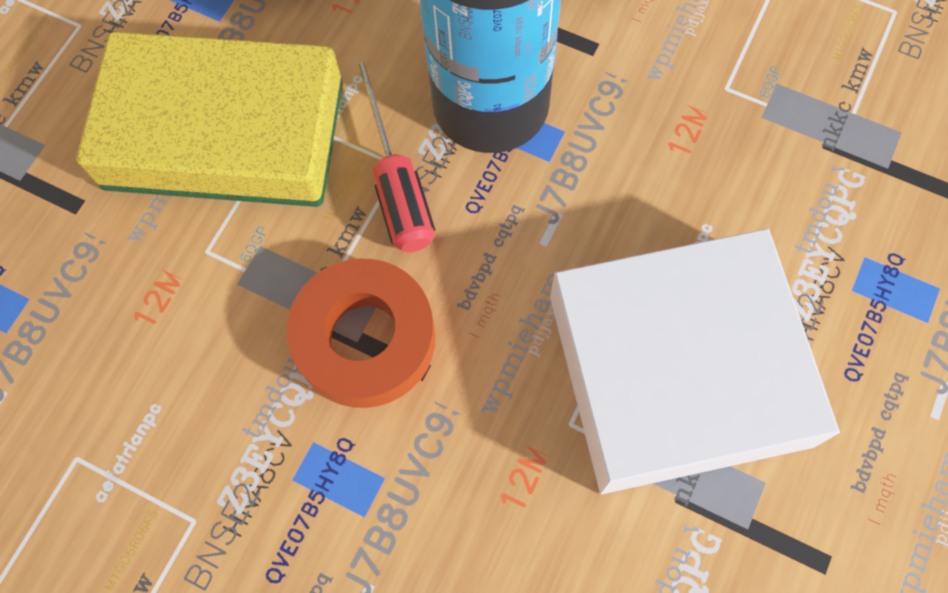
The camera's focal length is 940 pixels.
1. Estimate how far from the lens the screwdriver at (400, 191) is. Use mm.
440
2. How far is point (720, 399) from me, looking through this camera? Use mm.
389
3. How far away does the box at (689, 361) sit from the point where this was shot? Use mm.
395
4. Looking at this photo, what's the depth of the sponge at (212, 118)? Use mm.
444
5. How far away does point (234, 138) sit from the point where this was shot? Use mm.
440
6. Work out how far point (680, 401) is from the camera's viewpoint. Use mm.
389
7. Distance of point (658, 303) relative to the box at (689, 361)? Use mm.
28
